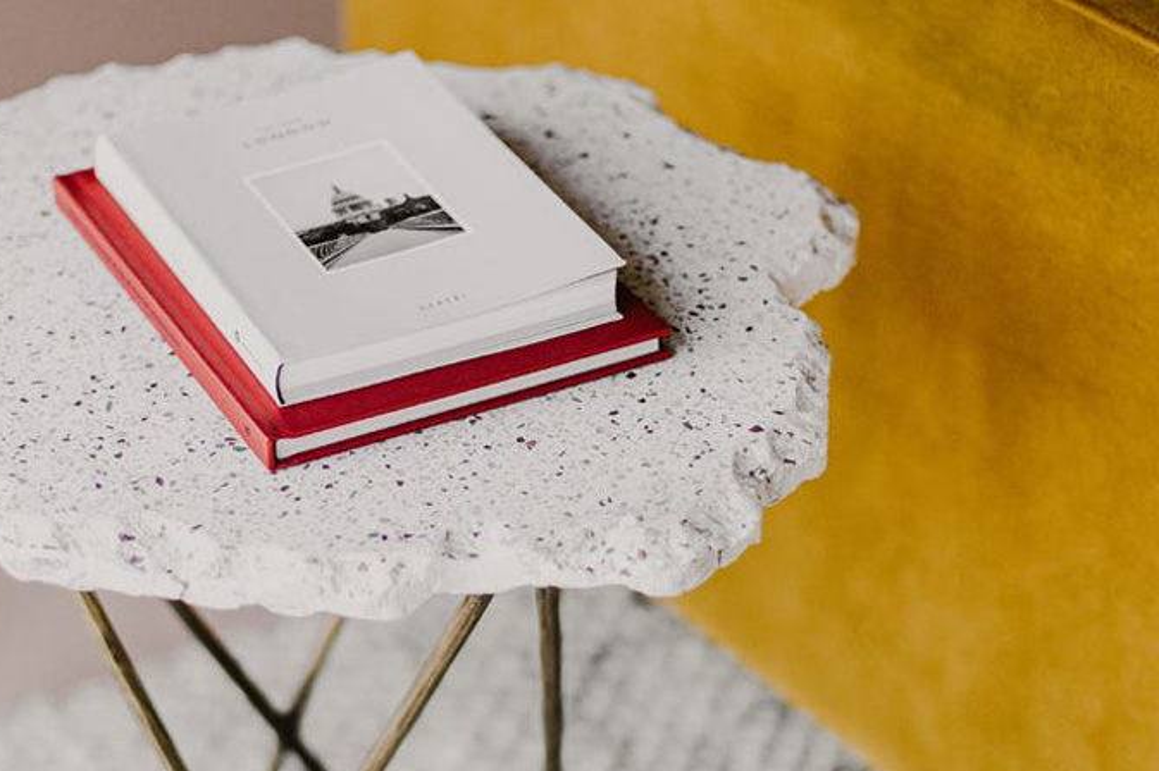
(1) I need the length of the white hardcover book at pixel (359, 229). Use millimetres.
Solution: 245
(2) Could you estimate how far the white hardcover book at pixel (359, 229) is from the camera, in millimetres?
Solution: 1342
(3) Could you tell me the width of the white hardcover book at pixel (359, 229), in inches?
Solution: 6.5
